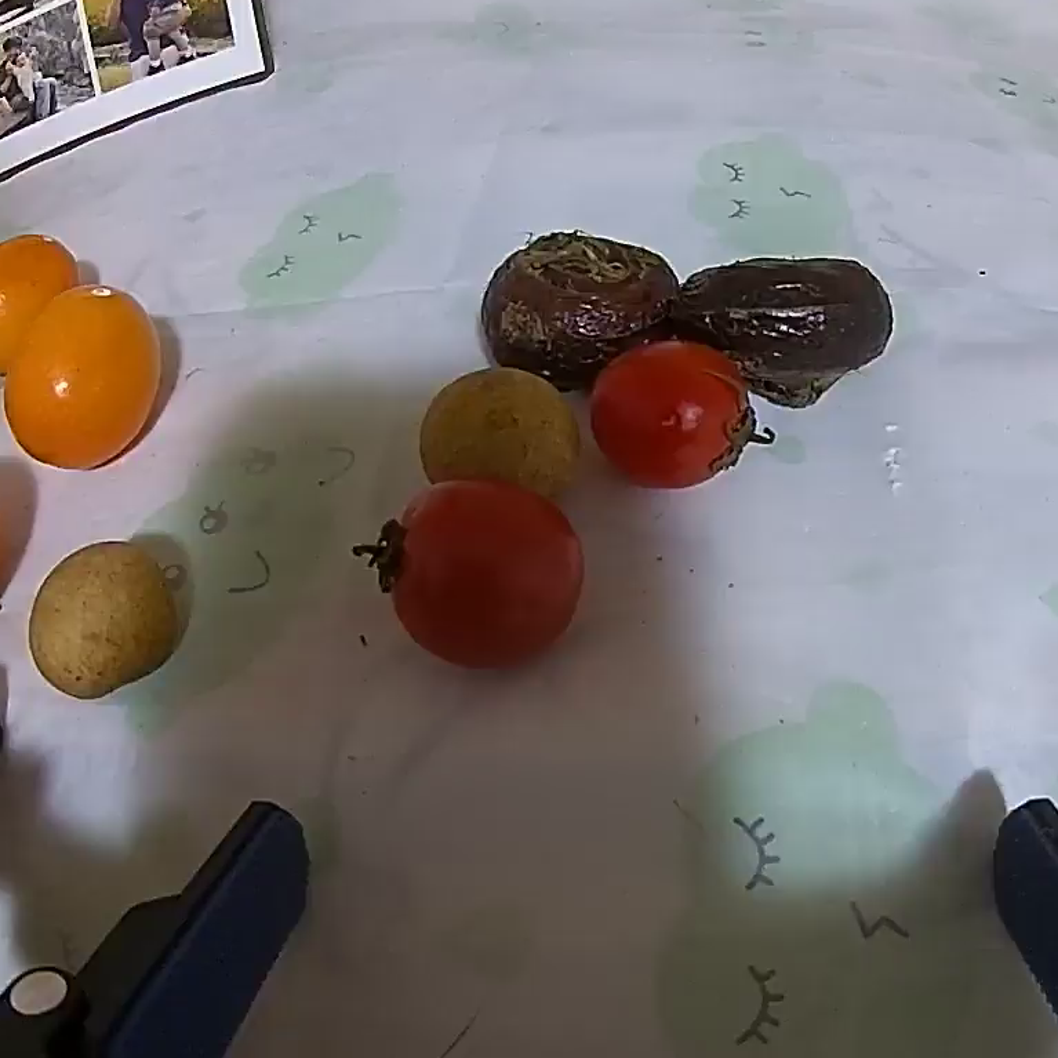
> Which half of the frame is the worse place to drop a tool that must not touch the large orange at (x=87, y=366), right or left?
left
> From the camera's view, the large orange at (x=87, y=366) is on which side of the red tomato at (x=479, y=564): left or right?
left
